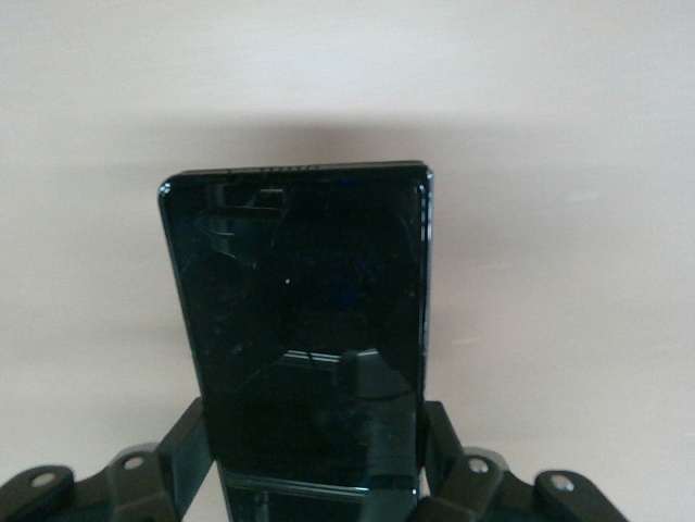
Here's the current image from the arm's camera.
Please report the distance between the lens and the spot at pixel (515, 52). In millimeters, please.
179 mm
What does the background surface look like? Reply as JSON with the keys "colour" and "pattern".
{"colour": "pale beige-grey", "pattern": "mostly plain with faint streaks"}
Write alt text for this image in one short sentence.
A glossy black slab-shaped device between two black gripper fingers against a pale background.
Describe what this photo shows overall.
A dark, glossy, phone-like slab with rounded corners is between two black gripper fingers that reach in from the bottom corners. Its shiny face shows reflections and a few smudges. Behind it is a plain, pale surface with a soft shadow above the object's top edge.
